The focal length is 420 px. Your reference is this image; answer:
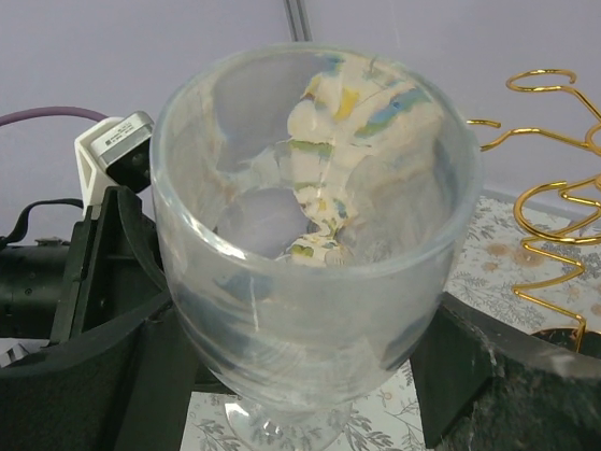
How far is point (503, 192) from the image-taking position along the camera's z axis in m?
0.731

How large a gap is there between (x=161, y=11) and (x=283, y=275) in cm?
74.7

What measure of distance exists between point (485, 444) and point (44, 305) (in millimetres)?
231

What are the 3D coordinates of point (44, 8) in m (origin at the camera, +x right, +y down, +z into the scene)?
(-0.354, -0.300, 0.583)

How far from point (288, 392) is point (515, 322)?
0.499 metres

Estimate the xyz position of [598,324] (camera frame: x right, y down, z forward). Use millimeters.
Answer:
(345, 115, 476)

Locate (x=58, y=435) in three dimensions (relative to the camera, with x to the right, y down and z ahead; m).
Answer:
(-0.036, 0.031, 0.062)

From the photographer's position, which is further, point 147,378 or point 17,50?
point 17,50

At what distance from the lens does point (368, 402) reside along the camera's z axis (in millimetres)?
469

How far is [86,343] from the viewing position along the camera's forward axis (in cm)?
8.6

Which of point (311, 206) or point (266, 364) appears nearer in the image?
point (266, 364)

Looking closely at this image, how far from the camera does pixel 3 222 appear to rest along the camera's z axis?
631 mm

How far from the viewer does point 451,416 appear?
0.100 meters

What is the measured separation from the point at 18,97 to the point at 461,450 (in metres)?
0.703

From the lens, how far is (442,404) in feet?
0.349

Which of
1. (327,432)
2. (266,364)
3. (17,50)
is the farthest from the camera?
(17,50)

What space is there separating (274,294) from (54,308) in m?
0.209

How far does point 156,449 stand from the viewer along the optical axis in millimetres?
100

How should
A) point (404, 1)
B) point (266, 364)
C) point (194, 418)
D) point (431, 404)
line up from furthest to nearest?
point (404, 1) > point (194, 418) > point (431, 404) > point (266, 364)

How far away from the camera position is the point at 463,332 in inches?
3.61

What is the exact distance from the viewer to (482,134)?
69.9 centimetres

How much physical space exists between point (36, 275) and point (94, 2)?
1.788 ft

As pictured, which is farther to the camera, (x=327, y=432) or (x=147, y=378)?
(x=327, y=432)
